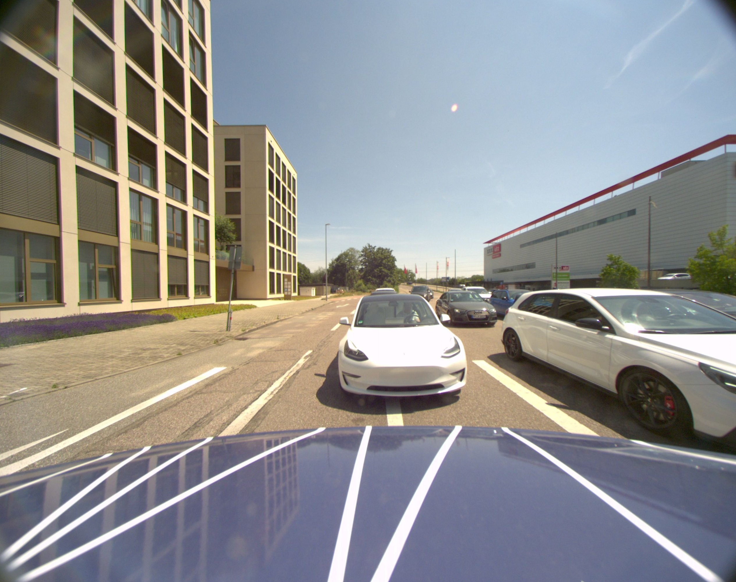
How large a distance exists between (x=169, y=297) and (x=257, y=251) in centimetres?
1769

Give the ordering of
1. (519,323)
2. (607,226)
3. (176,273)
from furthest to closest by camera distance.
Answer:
1. (607,226)
2. (176,273)
3. (519,323)

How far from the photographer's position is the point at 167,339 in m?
9.66

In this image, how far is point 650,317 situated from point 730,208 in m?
80.9

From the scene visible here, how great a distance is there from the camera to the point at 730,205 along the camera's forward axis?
165ft

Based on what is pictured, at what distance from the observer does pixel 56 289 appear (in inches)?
470

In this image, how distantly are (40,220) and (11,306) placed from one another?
12.1ft

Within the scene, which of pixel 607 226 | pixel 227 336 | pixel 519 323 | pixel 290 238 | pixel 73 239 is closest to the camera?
pixel 519 323

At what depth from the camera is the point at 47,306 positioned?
11.6 meters

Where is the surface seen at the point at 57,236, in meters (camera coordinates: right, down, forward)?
(-13.83, -2.41, 11.89)

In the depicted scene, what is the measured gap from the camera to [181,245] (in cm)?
2003

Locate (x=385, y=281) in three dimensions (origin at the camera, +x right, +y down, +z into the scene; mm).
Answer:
(5024, -2611, 76087)

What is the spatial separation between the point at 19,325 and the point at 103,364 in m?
7.38

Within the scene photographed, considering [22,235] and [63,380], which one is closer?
[63,380]

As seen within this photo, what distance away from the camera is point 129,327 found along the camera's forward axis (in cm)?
1075

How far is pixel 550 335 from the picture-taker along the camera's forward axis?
4.13 meters

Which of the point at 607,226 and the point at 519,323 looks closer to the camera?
the point at 519,323

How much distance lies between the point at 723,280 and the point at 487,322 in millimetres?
34021

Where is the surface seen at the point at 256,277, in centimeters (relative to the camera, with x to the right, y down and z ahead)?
(-1480, -174, 3526)

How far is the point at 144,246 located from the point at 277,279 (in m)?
22.3

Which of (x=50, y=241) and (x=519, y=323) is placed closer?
(x=519, y=323)

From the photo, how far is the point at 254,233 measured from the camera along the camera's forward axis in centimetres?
3515

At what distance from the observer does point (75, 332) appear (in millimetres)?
8849
